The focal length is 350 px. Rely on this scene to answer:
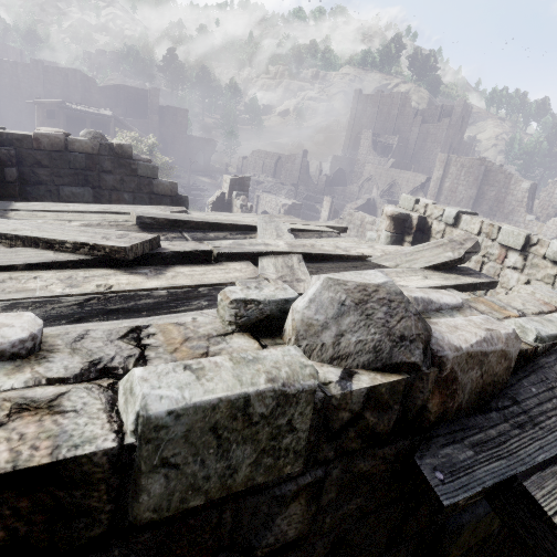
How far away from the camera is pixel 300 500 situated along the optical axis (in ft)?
4.29

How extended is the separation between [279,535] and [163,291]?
2.38 meters

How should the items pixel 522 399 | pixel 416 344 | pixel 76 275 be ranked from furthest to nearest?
1. pixel 76 275
2. pixel 522 399
3. pixel 416 344

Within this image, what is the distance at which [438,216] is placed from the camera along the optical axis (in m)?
8.42

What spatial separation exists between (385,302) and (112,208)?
6.20 meters

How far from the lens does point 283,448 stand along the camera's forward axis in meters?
1.11

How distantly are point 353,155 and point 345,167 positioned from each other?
2962mm

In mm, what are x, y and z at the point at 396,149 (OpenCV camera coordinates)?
(20326, -22183, 58912)

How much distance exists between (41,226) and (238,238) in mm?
2515

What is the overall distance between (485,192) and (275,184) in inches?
1294

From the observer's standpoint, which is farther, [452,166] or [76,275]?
[452,166]

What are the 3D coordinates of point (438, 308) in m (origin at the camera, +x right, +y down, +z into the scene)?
(0.98, 0.18, 2.11)

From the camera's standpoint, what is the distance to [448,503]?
1351 mm

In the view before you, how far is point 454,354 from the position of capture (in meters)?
1.43

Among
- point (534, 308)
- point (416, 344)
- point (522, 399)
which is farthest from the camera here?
point (534, 308)

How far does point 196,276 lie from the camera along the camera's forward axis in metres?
3.65

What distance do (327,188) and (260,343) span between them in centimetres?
5612

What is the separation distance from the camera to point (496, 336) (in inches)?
63.4

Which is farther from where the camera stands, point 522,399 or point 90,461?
point 522,399

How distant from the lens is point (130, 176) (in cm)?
976

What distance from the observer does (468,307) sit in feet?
7.42

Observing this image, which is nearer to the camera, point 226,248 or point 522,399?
point 522,399

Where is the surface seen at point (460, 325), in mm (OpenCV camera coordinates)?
(843, 215, 1597)
